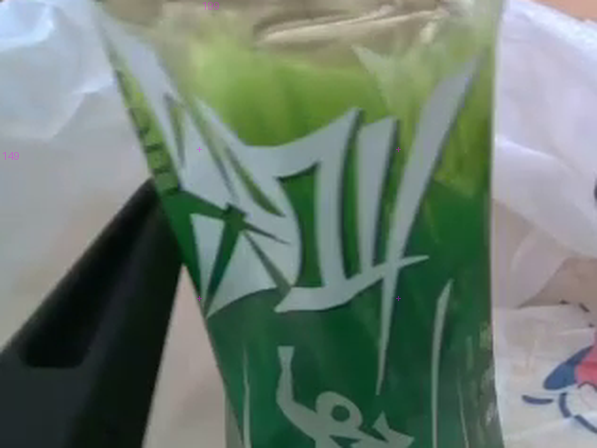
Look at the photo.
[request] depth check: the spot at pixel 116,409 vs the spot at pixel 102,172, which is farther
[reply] The spot at pixel 102,172 lies farther out.
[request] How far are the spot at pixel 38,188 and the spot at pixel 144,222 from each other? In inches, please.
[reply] Around 2.6 inches.
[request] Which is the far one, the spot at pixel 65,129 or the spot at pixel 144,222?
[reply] The spot at pixel 65,129 is the more distant one.
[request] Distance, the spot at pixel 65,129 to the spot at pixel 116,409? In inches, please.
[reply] They're about 3.6 inches apart.
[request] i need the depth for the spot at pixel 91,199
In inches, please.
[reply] It's roughly 6.8 inches from the lens.
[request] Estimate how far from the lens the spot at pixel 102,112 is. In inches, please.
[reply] Roughly 6.2 inches from the viewpoint.
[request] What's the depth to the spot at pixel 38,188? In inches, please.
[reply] I'd estimate 6.2 inches.
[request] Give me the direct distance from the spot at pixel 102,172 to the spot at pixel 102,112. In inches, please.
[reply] That's roughly 0.7 inches.
